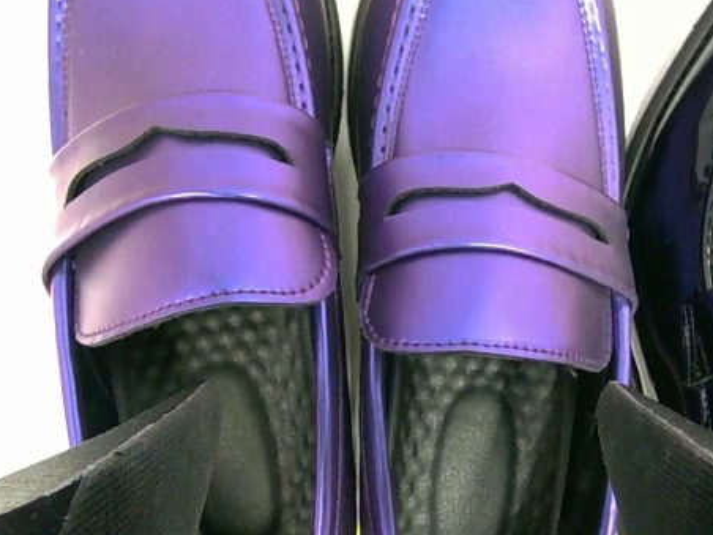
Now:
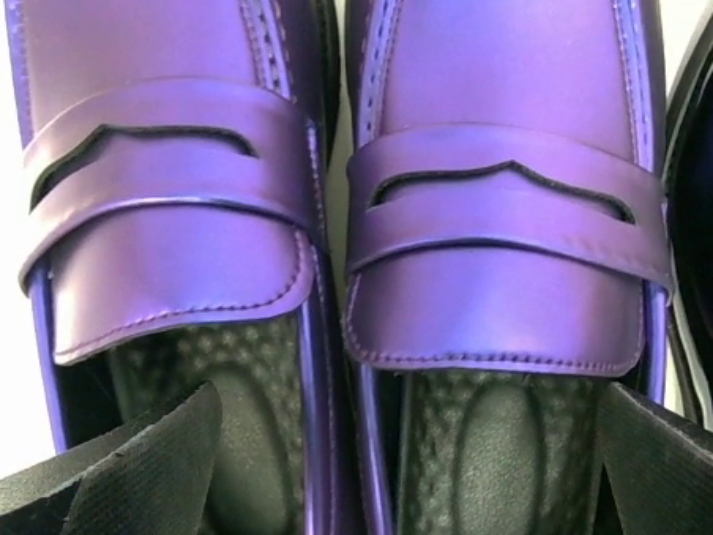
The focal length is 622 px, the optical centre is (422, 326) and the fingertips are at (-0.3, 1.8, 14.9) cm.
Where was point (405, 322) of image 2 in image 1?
[422, 313]
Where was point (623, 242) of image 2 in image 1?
[600, 258]
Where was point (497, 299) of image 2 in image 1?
[501, 296]
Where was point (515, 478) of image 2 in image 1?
[488, 479]
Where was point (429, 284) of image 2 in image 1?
[443, 282]
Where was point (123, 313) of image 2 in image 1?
[175, 294]
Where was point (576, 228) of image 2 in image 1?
[564, 242]
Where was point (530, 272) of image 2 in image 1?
[527, 276]
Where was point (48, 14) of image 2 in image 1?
[94, 29]
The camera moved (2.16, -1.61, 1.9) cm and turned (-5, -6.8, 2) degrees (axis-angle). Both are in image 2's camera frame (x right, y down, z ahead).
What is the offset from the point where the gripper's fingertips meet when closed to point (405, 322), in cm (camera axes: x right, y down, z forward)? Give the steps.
Match in image 1: (422, 313)
Lens distortion: small
Corrected for the turn = (422, 313) rotated by (5, 6.8, -2) degrees = (495, 257)
Shift in x = 495 - 405 = 90 px
Pixels from centre = 495 - 422 = 73 px
Depth = (focal length × move right - pixels from centre × move ahead) / shift = (622 × 2.16 - 73 × 1.9) / 90 = (1343.52 - 138.7) / 90 = 1204.82 / 90 = 13.4 cm
Right of the camera = (x - centre x) × depth / focal length = (405 - 422) × 13.4 / 622 = -0.4 cm
Down from the camera = (y - centre y) × depth / focal length = (322 - 326) × 13.4 / 622 = -0.1 cm
Offset = (right, down, depth) - fingertips = (-0.4, -0.1, 13.4) - (-0.3, 1.8, 14.9) = (-0.1, -1.9, -1.5) cm
If I closed now, would that point be between the fingertips? no
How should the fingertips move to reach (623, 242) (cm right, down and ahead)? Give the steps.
Match in image 1: (600, 258)
Lens distortion: small
Corrected for the turn = (600, 258) rotated by (5, 6.8, -2) degrees = (683, 190)
Shift in x = 683 - 623 = 60 px
Pixels from centre = 683 - 422 = 261 px
Depth = (focal length × move right - pixels from centre × move ahead) / shift = (622 × 2.16 - 261 × 1.9) / 60 = (1343.52 - 495.9) / 60 = 847.62 / 60 = 14.1 cm
Right of the camera = (x - centre x) × depth / focal length = (623 - 422) × 14.1 / 622 = 4.6 cm
Down from the camera = (y - centre y) × depth / focal length = (242 - 326) × 14.1 / 622 = -1.9 cm
Offset = (right, down, depth) - fingertips = (4.6, -1.9, 14.1) - (-0.3, 1.8, 14.9) = (4.9, -3.7, -0.8) cm
If I closed now, would that point be between the fingertips? no
